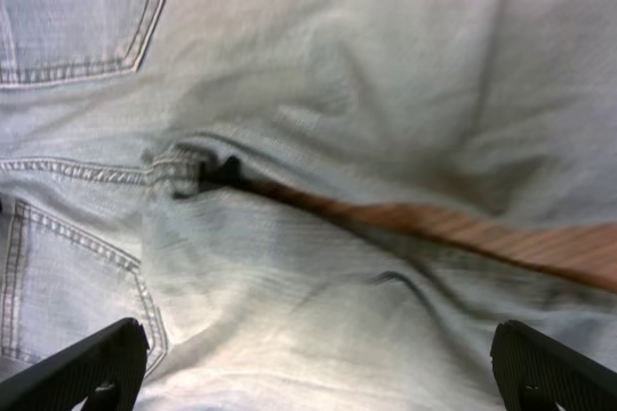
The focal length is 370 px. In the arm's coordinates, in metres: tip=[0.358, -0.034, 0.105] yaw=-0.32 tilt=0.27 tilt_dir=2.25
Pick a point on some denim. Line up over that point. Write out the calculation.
Denim: pixel (488, 107)
Spot straight below the gripper: (367, 211)
Error right in the picture ≈ 0.054 m
Error up in the picture ≈ 0.055 m
Picture right, in the arm's axes = (cos(yaw), sin(yaw)) = (cos(-0.32), sin(-0.32)) = (0.949, -0.315)
Picture up, in the arm's axes = (-sin(yaw), cos(yaw)) = (0.315, 0.949)
Move = error right * picture right + error up * picture up = 0.054 * (0.949, -0.315) + 0.055 * (0.315, 0.949) = (0.069, 0.035) m
Target = tip + move = (0.358, -0.034) + (0.069, 0.035) = (0.427, 0.001) m
Distance to move = sqrt(0.069^2 + 0.035^2) = 0.077 m
Lined up to begin with (within 0.02 m)? 0.077 >= 0.02, so no
